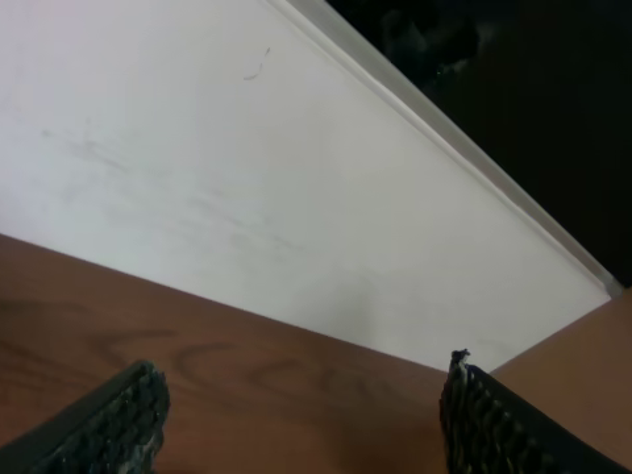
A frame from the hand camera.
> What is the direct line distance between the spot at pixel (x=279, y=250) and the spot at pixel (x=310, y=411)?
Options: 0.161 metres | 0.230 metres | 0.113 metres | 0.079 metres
0.230 metres
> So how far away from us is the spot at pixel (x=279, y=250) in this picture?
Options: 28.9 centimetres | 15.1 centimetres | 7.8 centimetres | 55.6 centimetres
55.6 centimetres
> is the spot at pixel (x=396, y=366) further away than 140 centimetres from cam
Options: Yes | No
No
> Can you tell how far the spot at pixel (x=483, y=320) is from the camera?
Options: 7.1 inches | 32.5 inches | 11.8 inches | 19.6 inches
32.5 inches
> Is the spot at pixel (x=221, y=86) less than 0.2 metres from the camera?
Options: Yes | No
No
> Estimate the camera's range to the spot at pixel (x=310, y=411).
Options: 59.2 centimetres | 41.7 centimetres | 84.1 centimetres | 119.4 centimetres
59.2 centimetres
